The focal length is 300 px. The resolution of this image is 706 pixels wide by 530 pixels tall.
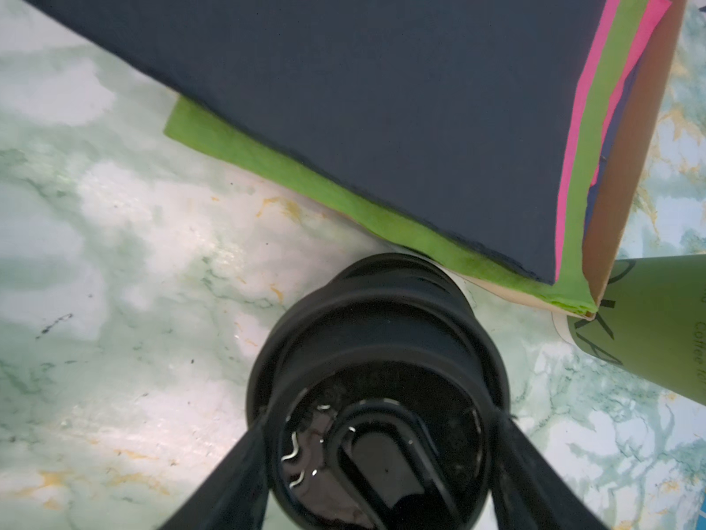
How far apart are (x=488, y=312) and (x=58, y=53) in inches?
10.02

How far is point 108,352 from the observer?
144 millimetres

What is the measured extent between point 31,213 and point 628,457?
43.1 cm

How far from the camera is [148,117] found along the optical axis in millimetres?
143

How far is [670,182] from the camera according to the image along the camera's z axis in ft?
0.81

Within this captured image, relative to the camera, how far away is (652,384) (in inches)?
9.87

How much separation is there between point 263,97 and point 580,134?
0.17m

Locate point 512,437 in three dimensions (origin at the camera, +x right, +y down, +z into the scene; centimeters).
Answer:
(4.3, 4.3, 7.7)

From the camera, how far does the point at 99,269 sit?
0.14 meters

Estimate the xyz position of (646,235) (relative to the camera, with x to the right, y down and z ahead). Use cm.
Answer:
(26.0, -2.4, 24.0)

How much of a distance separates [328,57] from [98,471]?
191 mm

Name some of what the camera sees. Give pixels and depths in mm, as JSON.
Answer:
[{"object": "top lid", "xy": [388, 458], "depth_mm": 80}]

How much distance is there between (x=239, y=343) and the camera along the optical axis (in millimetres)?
158

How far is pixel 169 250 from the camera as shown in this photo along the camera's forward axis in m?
0.15

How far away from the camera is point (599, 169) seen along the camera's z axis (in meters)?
0.17

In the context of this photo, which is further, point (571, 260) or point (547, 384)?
point (547, 384)

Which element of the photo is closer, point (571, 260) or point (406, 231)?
point (406, 231)

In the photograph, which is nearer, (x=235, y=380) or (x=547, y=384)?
(x=235, y=380)
